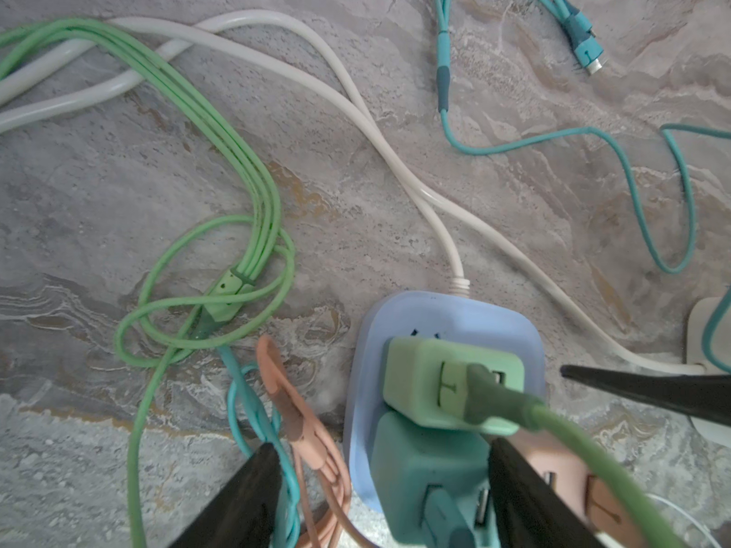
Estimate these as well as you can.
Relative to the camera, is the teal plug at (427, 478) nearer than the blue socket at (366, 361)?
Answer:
yes
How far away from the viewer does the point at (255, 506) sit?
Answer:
about 7.7 cm
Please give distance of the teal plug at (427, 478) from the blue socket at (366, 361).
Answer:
about 5.2 cm
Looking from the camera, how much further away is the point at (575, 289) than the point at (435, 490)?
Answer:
about 11.0 cm
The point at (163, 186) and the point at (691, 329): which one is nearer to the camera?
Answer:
the point at (163, 186)
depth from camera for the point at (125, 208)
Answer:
about 15.7 cm
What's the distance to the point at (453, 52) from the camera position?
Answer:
about 19.8 cm
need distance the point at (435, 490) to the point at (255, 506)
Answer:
about 4.9 cm
